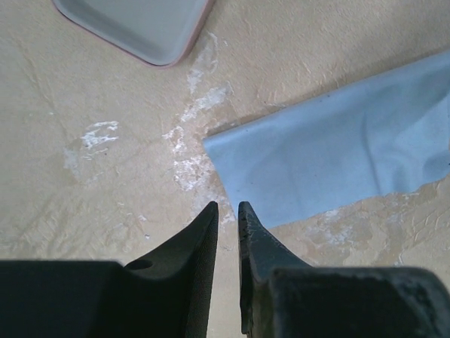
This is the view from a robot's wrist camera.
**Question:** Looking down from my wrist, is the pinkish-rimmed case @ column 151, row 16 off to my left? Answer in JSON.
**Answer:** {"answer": true}

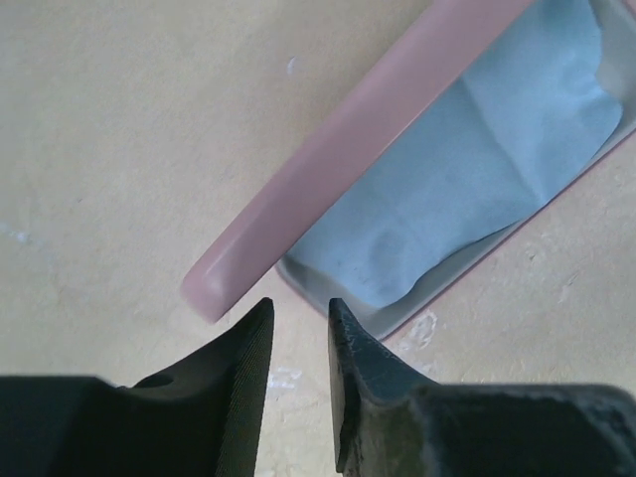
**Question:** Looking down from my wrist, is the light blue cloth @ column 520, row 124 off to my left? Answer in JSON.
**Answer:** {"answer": false}

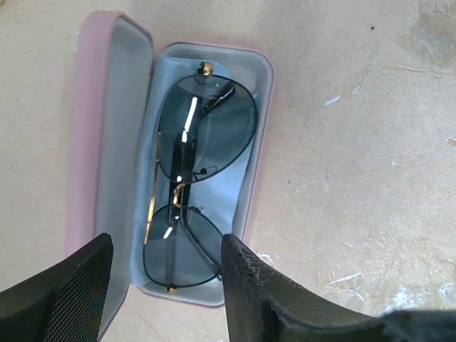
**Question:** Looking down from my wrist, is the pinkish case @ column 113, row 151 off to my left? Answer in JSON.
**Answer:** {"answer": true}

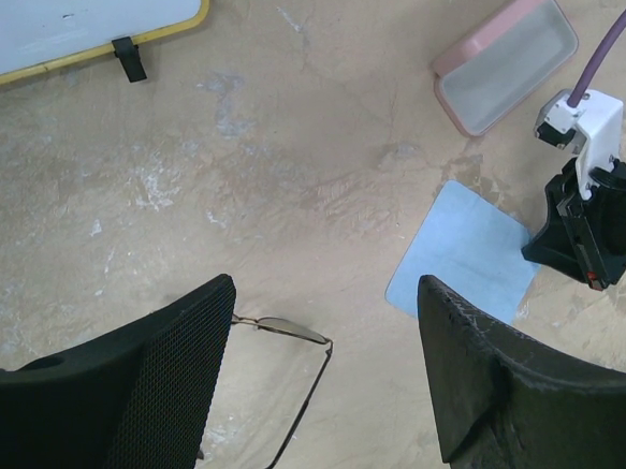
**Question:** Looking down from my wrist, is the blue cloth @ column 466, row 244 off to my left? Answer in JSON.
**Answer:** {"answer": false}

